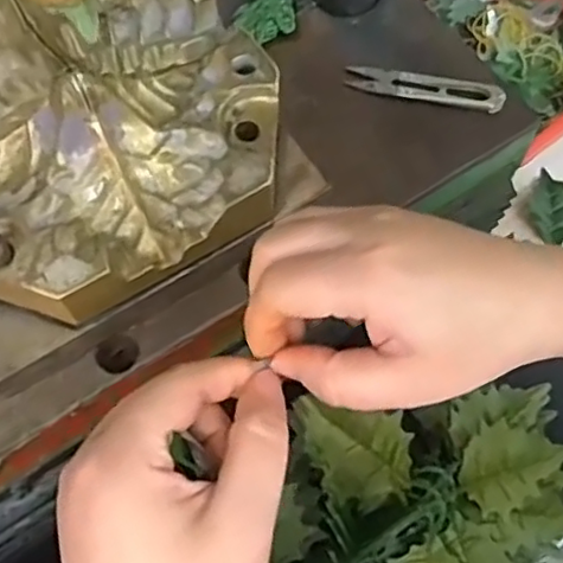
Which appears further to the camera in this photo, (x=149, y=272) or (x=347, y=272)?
(x=149, y=272)

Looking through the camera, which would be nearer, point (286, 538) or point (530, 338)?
point (530, 338)

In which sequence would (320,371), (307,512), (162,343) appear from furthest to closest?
(307,512)
(162,343)
(320,371)

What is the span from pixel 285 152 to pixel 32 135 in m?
0.132

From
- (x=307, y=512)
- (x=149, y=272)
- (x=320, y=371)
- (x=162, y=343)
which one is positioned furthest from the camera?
(x=307, y=512)

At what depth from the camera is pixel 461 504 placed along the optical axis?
1.394 ft

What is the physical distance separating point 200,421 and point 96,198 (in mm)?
141

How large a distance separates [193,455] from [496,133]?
297 millimetres

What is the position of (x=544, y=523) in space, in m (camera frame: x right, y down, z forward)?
(0.158, 0.142, 0.436)

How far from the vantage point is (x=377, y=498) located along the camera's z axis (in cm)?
42.8

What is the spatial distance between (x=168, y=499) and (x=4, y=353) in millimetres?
155

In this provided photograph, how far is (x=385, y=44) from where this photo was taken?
1.570 feet

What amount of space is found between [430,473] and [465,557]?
1.95 inches

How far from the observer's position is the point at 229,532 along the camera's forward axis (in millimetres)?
249

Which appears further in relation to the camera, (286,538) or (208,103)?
(286,538)

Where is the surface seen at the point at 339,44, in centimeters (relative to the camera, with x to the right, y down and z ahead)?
(4.0, -16.5, 47.9)

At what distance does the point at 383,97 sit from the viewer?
17.73 inches

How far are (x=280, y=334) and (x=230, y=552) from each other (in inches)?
3.06

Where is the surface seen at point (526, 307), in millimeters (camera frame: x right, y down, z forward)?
(86, 9, 248)

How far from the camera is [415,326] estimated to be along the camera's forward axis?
0.244 metres

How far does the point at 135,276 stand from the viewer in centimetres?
34.8

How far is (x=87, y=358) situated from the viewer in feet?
1.274

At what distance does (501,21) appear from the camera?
629mm
